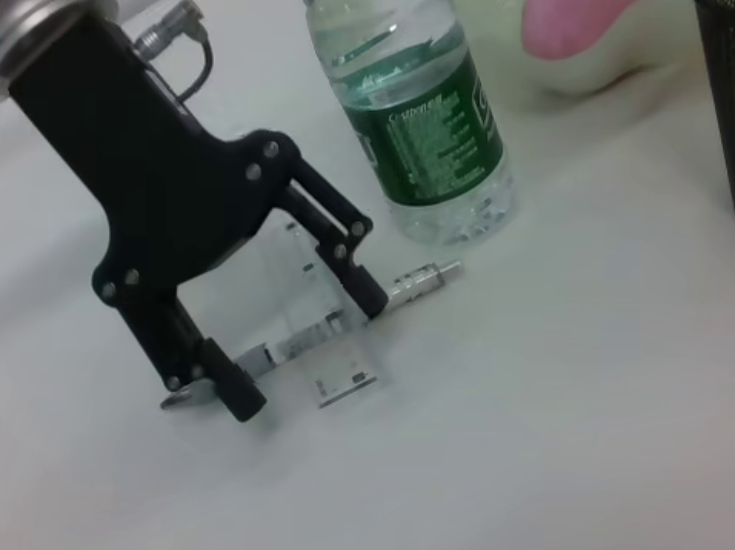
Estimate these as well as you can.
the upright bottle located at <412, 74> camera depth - 37 cm
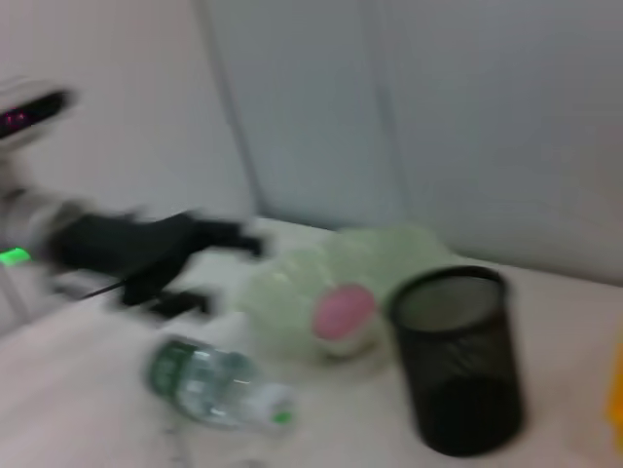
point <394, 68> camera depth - 63 cm
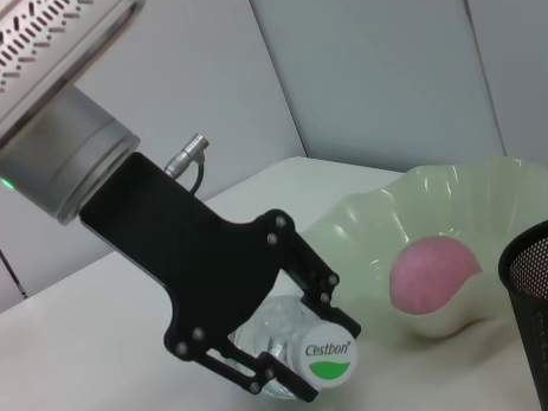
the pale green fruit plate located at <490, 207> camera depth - 58 cm
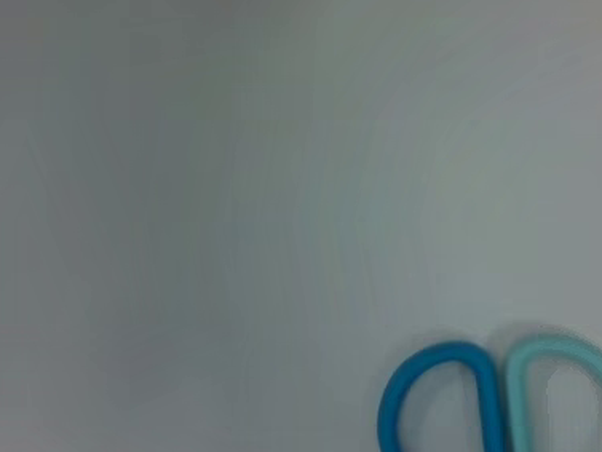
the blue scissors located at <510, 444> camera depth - 20 cm
